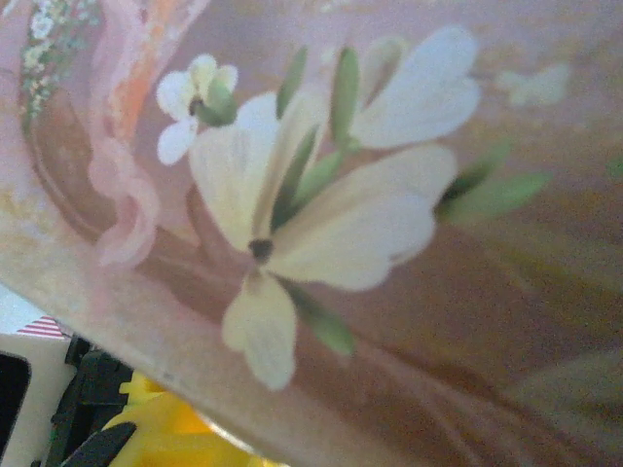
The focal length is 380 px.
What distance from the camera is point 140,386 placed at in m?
0.127

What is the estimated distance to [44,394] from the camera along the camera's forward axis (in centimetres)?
13.7

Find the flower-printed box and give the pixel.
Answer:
(322,215)

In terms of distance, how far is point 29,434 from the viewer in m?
0.140

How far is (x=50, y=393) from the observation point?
139 millimetres

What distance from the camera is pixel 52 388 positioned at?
0.139 m

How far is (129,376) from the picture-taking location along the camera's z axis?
13.1cm

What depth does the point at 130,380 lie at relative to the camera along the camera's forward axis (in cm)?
13.0
